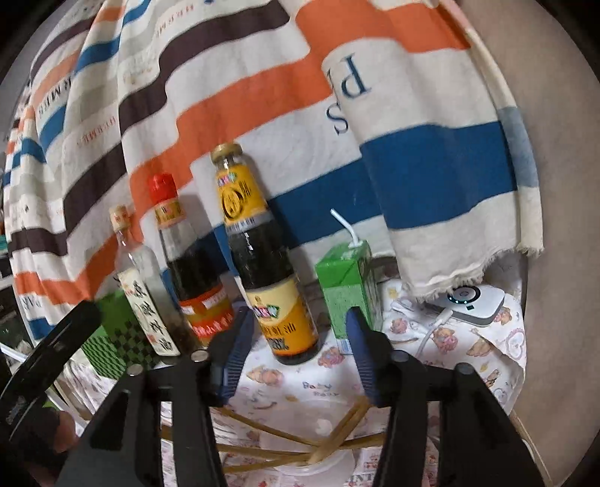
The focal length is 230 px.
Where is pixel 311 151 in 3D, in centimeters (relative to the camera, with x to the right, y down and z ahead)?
(1.2, -10.7, 22.8)

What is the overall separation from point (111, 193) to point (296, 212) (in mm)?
340

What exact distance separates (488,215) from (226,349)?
0.209 metres

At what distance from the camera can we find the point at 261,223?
0.213m

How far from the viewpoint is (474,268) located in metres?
0.136

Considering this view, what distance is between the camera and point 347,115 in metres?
0.145

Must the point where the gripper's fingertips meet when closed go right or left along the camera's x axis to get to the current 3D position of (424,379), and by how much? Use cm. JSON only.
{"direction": "right", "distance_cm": 4.1}

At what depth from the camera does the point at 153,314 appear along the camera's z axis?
0.267 metres

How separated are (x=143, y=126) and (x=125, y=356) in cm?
34.2

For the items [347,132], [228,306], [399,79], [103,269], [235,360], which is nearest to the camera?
[235,360]

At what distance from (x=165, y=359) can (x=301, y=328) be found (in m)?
0.241

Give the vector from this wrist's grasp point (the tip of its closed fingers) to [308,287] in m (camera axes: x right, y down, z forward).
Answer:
(0.009, 0.009, 0.164)

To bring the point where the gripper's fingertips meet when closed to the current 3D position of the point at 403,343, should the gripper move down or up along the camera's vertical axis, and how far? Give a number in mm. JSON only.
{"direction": "down", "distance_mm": 59}

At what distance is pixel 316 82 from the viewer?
200 millimetres

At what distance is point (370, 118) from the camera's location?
12.9cm

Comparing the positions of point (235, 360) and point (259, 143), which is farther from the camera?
point (259, 143)

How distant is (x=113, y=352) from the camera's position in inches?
9.33

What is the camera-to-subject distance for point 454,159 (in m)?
0.126

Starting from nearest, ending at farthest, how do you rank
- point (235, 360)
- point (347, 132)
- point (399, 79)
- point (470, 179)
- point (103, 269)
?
1. point (235, 360)
2. point (399, 79)
3. point (470, 179)
4. point (347, 132)
5. point (103, 269)

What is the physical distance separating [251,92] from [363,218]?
7.41 inches

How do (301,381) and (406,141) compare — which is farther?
(301,381)

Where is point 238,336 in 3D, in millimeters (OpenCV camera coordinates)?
(-26, 36, 90)

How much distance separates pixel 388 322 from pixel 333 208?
0.148 meters

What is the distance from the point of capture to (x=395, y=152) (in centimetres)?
13.0

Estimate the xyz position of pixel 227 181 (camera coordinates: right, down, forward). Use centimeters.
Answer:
(-7.0, -6.9, 20.6)

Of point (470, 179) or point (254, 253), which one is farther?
point (254, 253)

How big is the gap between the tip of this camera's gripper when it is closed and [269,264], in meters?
0.097
